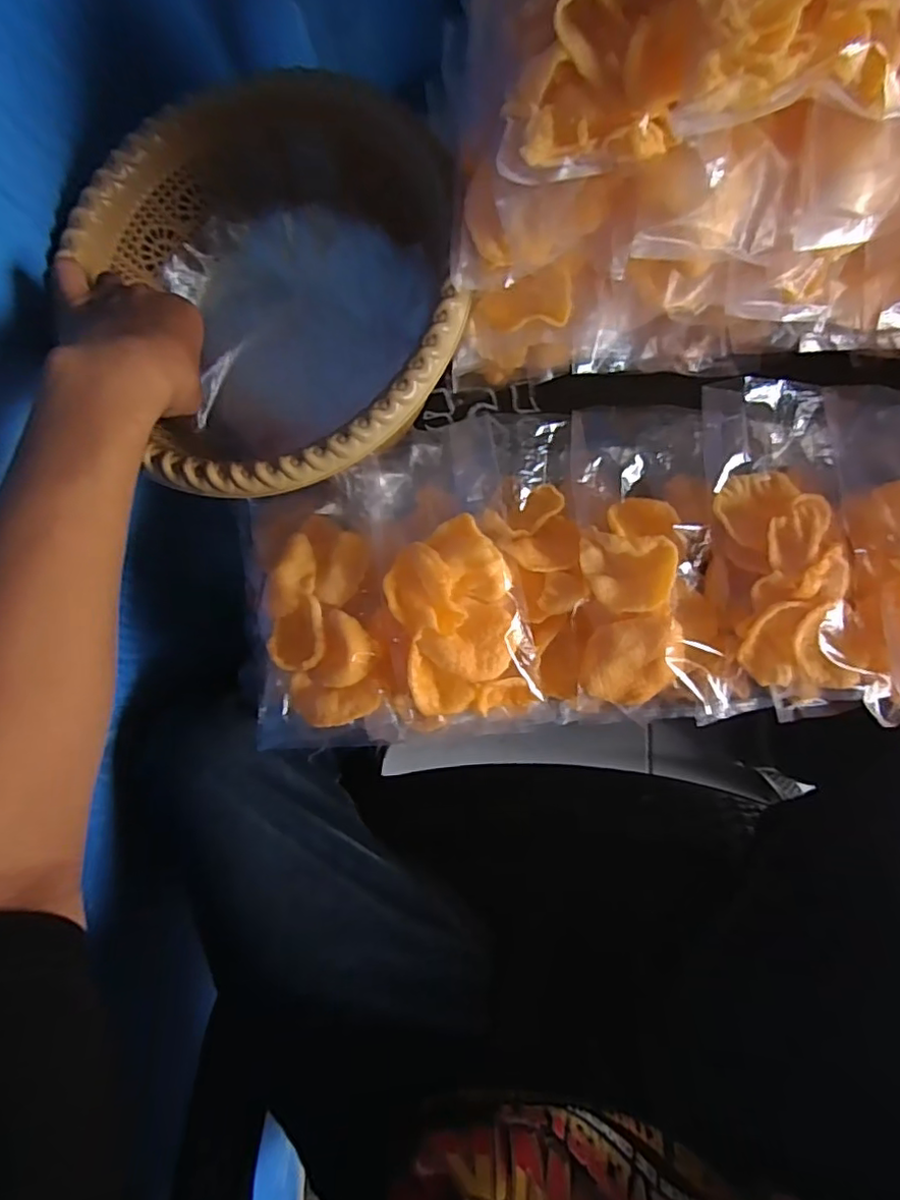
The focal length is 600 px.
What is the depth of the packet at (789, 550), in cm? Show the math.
Opposite edges: (792, 382), (792, 711)
Actual span ≈ 20.8 cm
Span in the image = 711 − 382 = 329 px
Distance from the camera = focal length × actual span ÷ span in the image = 600 × 20.8 ÷ 329 = 37.9 cm
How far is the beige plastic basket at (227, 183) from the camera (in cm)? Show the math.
Opposite edges: (265, 74), (265, 497)
Actual span ≈ 28.9 cm
Span in the image = 497 − 74 = 423 px
Distance from the camera = focal length × actual span ÷ span in the image = 600 × 28.9 ÷ 423 = 41.0 cm
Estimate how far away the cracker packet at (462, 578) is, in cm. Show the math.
Opposite edges: (481, 414), (479, 731)
Actual span ≈ 21.2 cm
Span in the image = √((481 − 479)² + (731 − 414)²) = 317 px
Distance from the camera = focal length × actual span ÷ span in the image = 600 × 21.2 ÷ 317 = 40.1 cm
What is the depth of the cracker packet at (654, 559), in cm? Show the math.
Opposite edges: (644, 408), (657, 702)
Actual span ≈ 19.2 cm
Span in the image = √((657 − 644)² + (702 − 408)²) = 294 px
Distance from the camera = focal length × actual span ÷ span in the image = 600 × 19.2 ÷ 294 = 39.2 cm
